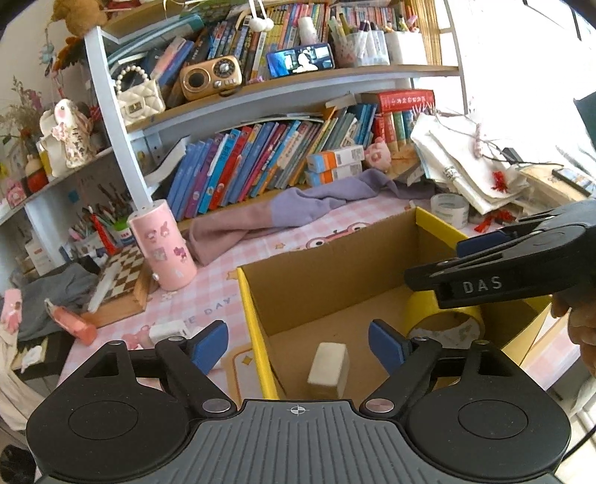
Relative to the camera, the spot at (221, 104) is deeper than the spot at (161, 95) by 11.1cm.
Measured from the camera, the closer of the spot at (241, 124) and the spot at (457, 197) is the spot at (457, 197).
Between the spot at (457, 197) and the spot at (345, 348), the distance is 41.4cm.
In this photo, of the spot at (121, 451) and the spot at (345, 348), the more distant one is the spot at (345, 348).
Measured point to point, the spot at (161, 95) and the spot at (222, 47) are 19.1cm apart.
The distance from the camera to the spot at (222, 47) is 52.2cm.
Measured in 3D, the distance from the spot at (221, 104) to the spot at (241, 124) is 8.1cm.
